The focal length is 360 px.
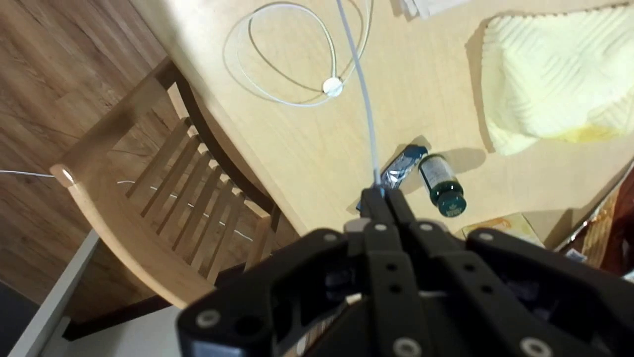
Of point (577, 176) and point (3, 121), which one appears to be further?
point (3, 121)

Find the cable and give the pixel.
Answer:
[366,98]

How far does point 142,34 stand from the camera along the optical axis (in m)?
1.209

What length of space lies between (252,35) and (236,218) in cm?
47.3

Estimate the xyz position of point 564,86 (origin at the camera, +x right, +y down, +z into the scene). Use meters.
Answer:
(0.321, -0.122, 0.475)

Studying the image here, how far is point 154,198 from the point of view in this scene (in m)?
0.654

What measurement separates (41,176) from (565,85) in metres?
1.821

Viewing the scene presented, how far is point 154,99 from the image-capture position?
25.61 inches

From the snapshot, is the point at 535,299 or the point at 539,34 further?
the point at 539,34

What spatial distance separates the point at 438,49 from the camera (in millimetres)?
499

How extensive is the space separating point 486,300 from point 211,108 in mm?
512

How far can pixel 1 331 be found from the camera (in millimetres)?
1699

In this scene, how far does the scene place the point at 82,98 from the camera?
1.329 meters

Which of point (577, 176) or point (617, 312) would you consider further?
point (577, 176)

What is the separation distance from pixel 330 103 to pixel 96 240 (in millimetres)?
1481

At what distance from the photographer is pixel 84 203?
1.649 ft

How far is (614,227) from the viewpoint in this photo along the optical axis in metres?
0.667

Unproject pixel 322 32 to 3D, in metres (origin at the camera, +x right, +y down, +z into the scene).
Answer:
(0.004, -0.194, 0.479)
